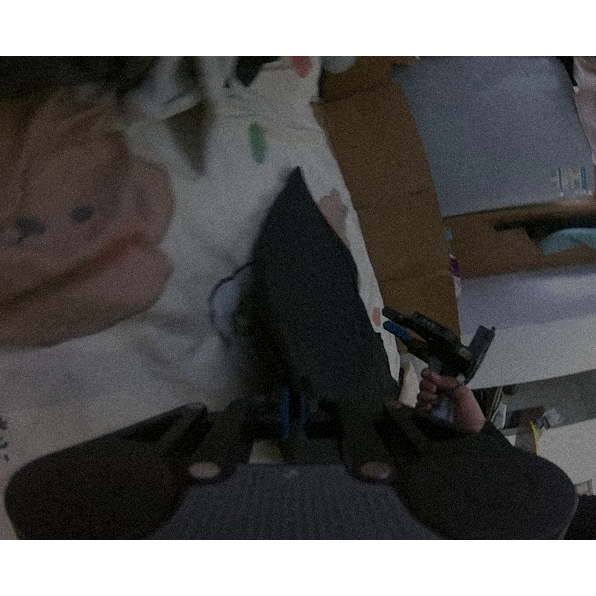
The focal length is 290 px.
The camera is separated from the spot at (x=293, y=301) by 11 inches.
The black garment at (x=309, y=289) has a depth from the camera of 13 inches.
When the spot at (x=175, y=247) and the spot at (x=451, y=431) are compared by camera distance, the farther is the spot at (x=175, y=247).
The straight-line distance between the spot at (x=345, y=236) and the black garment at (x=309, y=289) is 10 inches.
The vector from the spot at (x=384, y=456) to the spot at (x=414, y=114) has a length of 31 inches.
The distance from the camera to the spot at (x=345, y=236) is 21 inches.
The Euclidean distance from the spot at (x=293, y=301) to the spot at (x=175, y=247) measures 5 inches.
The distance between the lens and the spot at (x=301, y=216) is 13 inches.
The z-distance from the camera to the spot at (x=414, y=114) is 23 inches.
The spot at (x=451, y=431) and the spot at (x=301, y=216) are 12 inches apart.
